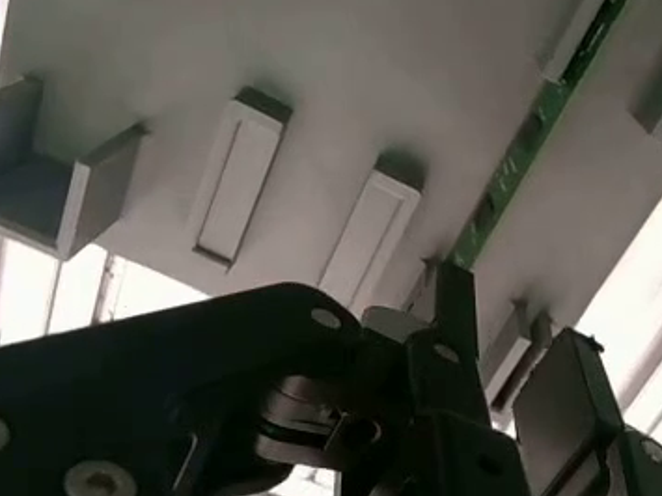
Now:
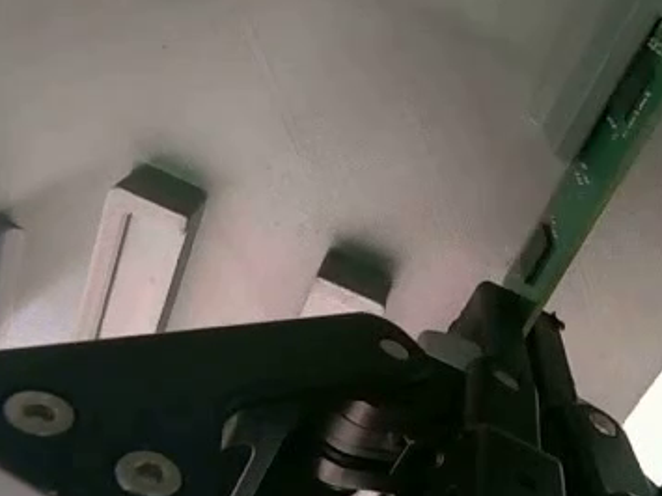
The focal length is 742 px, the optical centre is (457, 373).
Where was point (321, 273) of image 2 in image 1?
[376, 167]
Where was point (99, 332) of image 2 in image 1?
[208, 213]
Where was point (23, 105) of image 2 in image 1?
[165, 41]
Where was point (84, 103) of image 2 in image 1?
[210, 40]
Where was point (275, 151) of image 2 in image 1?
[344, 78]
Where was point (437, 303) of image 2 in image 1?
[453, 197]
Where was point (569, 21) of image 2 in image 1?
out of view
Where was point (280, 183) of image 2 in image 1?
[347, 102]
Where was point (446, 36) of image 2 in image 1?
out of view
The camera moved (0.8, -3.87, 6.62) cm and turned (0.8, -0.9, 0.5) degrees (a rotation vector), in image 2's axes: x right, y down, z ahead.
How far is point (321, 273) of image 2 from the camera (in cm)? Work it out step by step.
Match in image 1: (376, 167)
Lens distortion: small
Corrected for the turn = (376, 167) rotated by (-0.8, 0.9, -0.5) degrees = (386, 179)
Parallax in y = 179 - 273 = -94 px
Pixels from centre = 179 - 373 = -194 px
Depth = (focal length * move down - pixels from centre * move ahead) / parallax = (742 * (-3.87) - (-194) * 6.62) / (-94) = (-2871.54 - (-1284.28)) / (-94) = -1587.26 / (-94) = 16.9 cm
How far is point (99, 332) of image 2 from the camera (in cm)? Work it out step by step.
Match in image 1: (208, 213)
Lens distortion: small
Corrected for the turn = (208, 213) rotated by (-0.8, 0.9, -0.5) degrees = (220, 227)
Parallax in x = 220 - 99 = 121 px
Pixels from centre = 220 - 457 = -237 px
Depth = (focal length * move right - pixels from centre * move ahead) / parallax = (742 * 0.8 - (-237) * 6.62) / 121 = (593.6 - (-1568.94)) / 121 = 2162.54 / 121 = 17.9 cm
